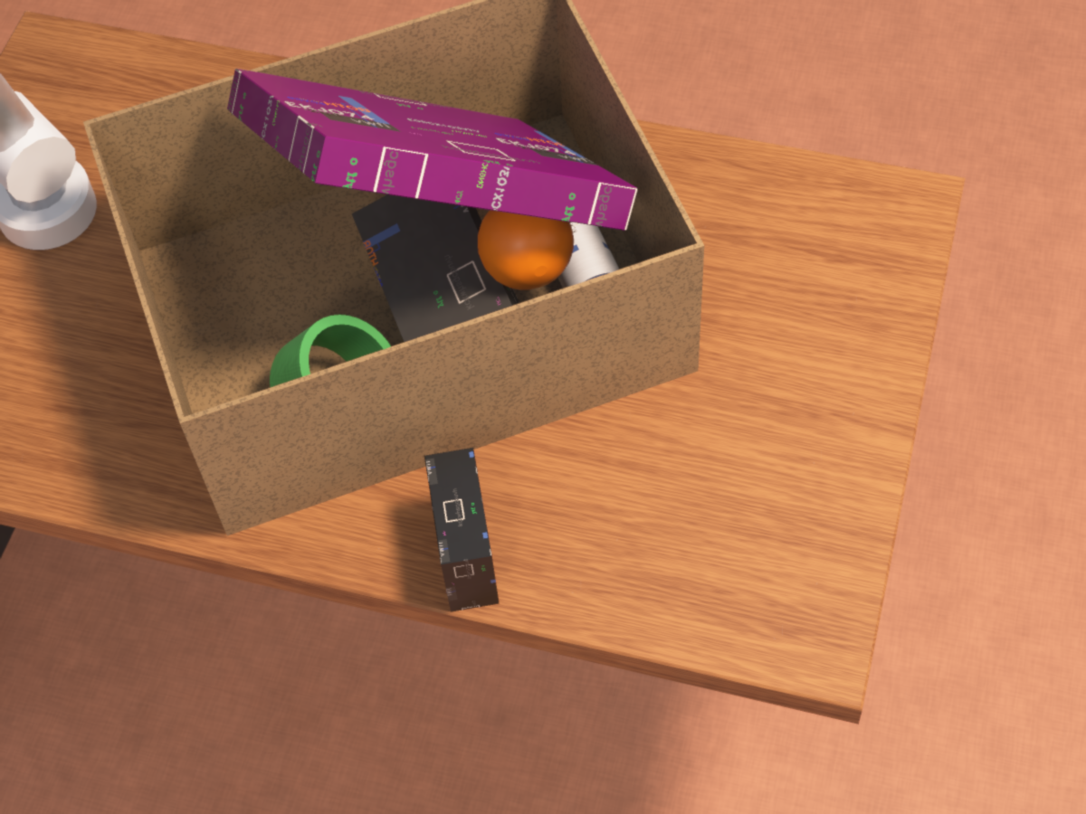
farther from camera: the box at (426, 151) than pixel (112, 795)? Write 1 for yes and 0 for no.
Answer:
0
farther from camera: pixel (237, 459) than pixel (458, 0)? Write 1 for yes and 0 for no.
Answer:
0
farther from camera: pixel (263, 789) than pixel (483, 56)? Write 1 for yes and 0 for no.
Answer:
1
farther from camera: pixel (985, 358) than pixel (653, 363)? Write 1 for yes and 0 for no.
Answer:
1
